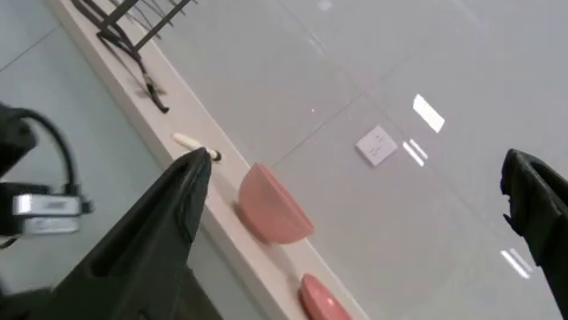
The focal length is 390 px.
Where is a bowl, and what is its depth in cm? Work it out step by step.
Position in the image: (272, 208)
Opposite edges: (243, 181), (295, 241)
Size in the image = √((295 - 243)² + (241 - 181)²) = 79 px
Physical size ≈ 12.0 cm
Distance from the camera = focal length · physical size / size in the image = 390 · 12.0 / 79 = 59.2 cm
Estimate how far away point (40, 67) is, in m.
0.566
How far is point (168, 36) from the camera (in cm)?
123.7
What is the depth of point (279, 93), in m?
1.132
